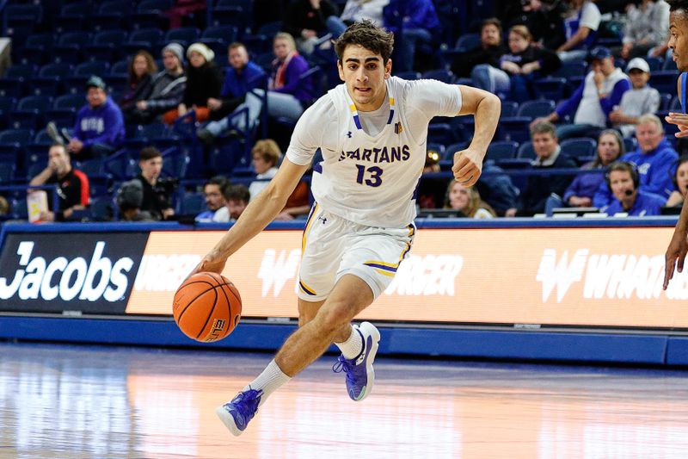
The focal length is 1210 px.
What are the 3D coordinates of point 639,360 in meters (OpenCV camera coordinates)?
(2.51, 1.11, 10.30)

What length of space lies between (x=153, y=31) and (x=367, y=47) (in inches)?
605

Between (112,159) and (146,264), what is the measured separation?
472 centimetres

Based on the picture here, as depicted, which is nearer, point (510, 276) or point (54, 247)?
point (510, 276)

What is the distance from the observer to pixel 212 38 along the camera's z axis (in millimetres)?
19797

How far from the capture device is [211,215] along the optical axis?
13.5m

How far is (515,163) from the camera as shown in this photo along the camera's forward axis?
44.4 ft

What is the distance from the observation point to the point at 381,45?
631 cm

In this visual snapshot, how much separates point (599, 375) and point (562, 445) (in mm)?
4383

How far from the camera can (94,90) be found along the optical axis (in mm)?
17516

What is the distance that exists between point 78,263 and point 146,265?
37.3 inches

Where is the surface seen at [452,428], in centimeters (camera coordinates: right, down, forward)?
(56, 102, 627)

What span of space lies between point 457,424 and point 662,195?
6.01 metres

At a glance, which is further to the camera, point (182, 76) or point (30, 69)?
point (30, 69)

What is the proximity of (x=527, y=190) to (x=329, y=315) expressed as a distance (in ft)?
24.2

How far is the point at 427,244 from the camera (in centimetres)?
1142

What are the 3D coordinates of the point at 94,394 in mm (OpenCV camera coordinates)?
(-1623, 1073, 7891)

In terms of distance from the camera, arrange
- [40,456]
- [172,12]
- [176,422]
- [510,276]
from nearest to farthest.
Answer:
[40,456], [176,422], [510,276], [172,12]

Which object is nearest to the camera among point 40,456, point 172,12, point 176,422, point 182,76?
point 40,456

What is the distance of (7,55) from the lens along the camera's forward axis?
22953 millimetres

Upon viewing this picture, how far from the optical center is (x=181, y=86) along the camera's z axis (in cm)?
1812

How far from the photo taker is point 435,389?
858 cm

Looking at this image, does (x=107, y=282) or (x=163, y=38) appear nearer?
(x=107, y=282)
